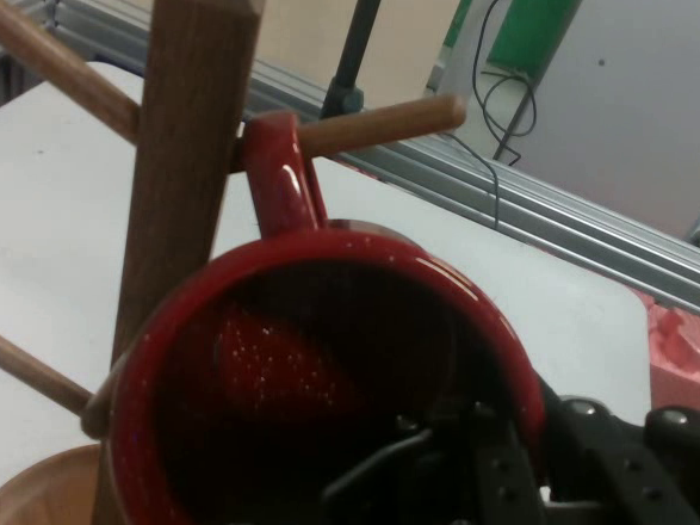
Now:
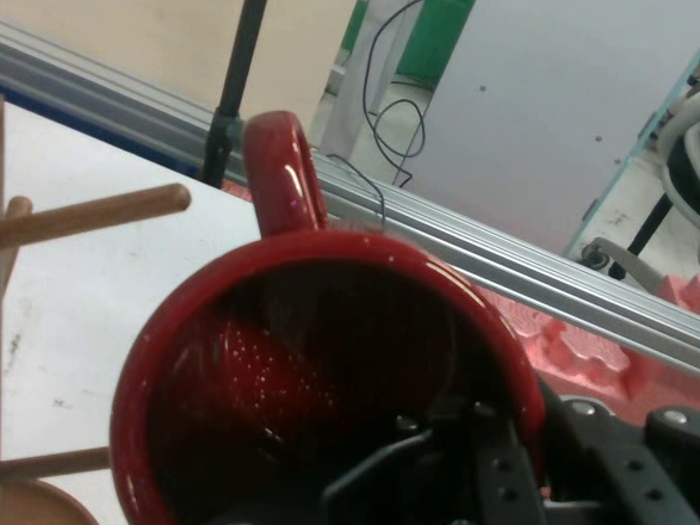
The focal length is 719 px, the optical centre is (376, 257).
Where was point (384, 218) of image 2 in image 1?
[498, 199]
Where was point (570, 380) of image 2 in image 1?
[688, 378]
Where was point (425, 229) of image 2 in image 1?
[538, 210]
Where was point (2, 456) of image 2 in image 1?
hidden
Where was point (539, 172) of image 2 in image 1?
[659, 153]
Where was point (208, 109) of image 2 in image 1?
[316, 84]
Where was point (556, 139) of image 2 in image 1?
[680, 117]
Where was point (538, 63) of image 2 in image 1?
[664, 36]
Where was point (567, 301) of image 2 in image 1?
[693, 290]
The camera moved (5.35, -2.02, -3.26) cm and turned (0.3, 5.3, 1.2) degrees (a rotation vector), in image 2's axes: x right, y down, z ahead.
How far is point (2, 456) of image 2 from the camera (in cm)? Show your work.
Same point in image 1: hidden, so can't triangulate
Depth by eye ≈ 45.0 cm
